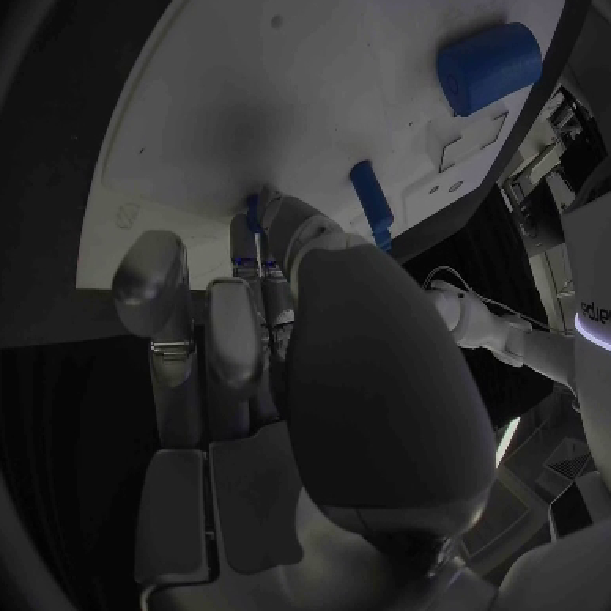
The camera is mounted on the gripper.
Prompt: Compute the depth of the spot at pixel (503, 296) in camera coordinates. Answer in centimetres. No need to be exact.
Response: Approximately 94cm.

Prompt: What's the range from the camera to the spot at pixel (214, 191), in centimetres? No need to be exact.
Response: Roughly 10cm from the viewpoint.

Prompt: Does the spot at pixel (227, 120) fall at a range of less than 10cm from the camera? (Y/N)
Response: Y

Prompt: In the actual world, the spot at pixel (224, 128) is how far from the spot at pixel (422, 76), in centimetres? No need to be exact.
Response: Approximately 11cm.

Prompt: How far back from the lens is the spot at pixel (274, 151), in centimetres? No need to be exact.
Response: It's 9cm away.

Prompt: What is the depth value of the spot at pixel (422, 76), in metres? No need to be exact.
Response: Around 0.08m.

